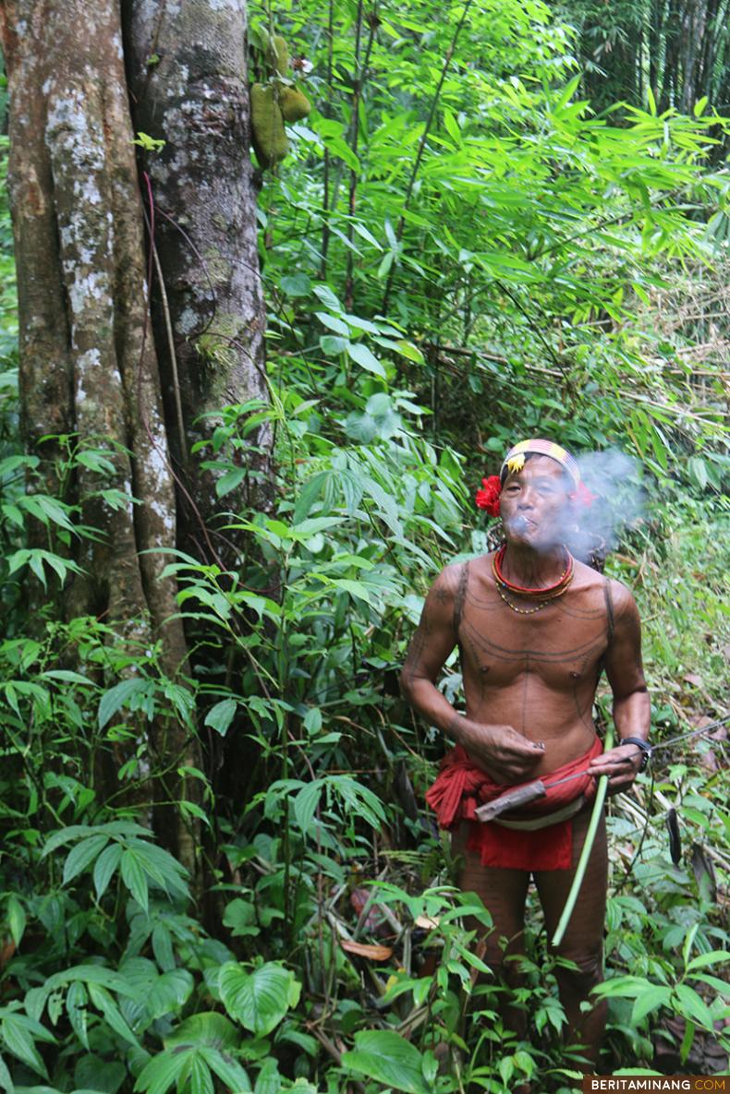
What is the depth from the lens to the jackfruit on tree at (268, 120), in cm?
297.3
